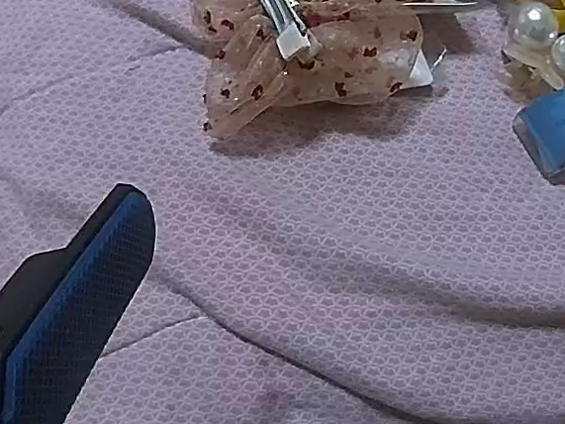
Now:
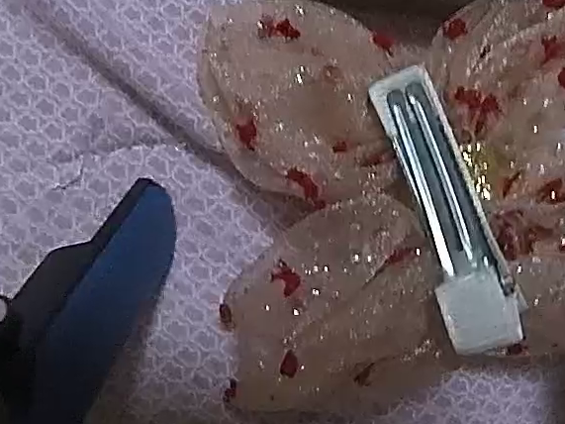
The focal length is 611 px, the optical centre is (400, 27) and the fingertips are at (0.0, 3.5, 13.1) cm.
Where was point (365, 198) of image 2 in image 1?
[250, 19]
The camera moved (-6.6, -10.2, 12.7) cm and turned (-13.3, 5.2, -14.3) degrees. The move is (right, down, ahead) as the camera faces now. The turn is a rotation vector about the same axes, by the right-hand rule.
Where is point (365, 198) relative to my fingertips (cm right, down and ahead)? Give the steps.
In image 1: (250, 19)
Lens distortion: small
With the camera's turn undone = (250, 19) rotated by (13.3, -5.2, 14.3) degrees = (209, -174)
Disparity in y = -174 - 198 = -372 px
Pixels from centre = -174 - 27 = -201 px
Depth = (focal length × move down - pixels from centre × move ahead) / disparity = (611 × (-10.2) - (-201) × 12.7) / (-372) = (-6232.2 - (-2552.7)) / (-372) = -3679.5 / (-372) = 9.9 cm
Right of the camera = (x - centre x) × depth / focal length = (365 - 400) × 9.9 / 611 = -0.6 cm
Down from the camera = (y - centre y) × depth / focal length = (198 - 27) × 9.9 / 611 = 2.8 cm
From the fingertips = (right, down, depth) - fingertips = (-0.6, 2.8, 9.9) - (0.0, 3.5, 13.1) = (-0.6, -0.7, -3.2) cm
Between the fingers? maybe
